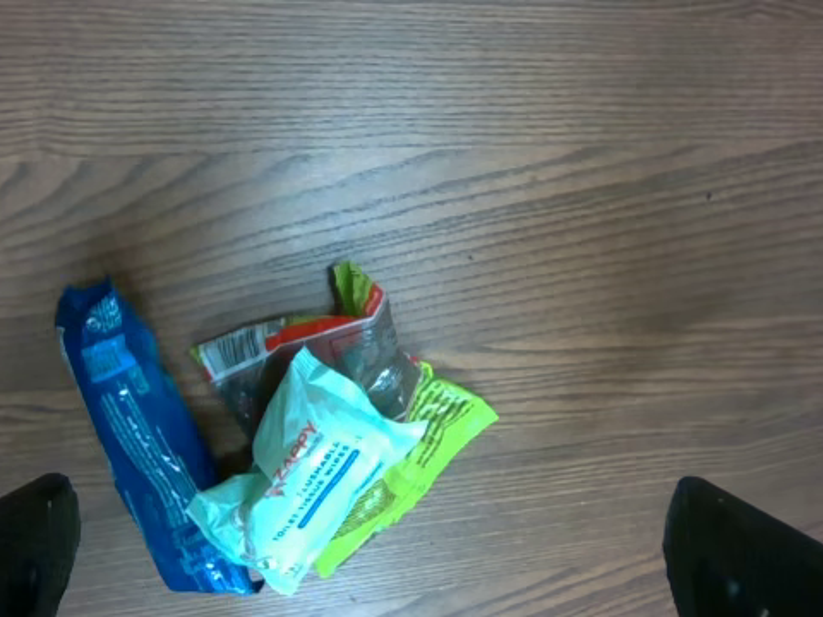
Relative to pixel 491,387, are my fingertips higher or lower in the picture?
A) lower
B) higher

A)

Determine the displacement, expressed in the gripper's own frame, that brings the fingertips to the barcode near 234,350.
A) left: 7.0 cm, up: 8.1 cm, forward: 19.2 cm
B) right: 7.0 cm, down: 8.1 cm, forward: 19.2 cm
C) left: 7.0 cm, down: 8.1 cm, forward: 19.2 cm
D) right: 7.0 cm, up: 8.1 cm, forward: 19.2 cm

C)

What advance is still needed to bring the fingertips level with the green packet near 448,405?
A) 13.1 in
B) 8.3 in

B)

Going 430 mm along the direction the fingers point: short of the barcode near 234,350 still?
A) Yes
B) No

B)

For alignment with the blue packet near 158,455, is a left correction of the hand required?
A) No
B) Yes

B)

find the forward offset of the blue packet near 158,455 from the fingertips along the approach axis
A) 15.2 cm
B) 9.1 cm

A)

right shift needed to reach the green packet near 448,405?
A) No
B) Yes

B)

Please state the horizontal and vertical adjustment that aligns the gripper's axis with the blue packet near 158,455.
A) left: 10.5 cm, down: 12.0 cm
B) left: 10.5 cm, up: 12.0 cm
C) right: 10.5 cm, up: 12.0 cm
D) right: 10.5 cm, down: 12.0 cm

A)

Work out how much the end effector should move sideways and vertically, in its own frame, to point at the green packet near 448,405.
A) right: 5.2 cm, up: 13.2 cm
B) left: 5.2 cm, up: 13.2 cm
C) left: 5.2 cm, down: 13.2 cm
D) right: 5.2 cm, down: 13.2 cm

D)

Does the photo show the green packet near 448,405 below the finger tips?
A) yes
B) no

B)

